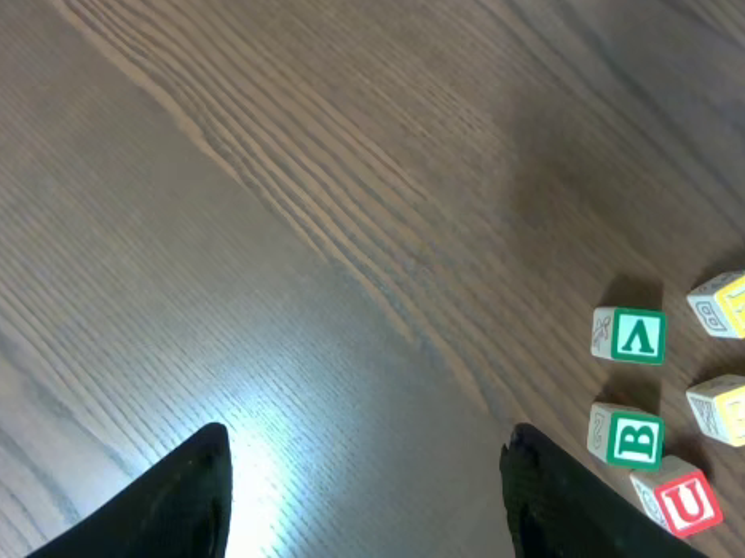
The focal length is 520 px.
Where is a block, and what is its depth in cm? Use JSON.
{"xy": [626, 429], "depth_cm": 29.2}
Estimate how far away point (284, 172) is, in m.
0.348
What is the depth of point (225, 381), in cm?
34.0
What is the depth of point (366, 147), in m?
0.346
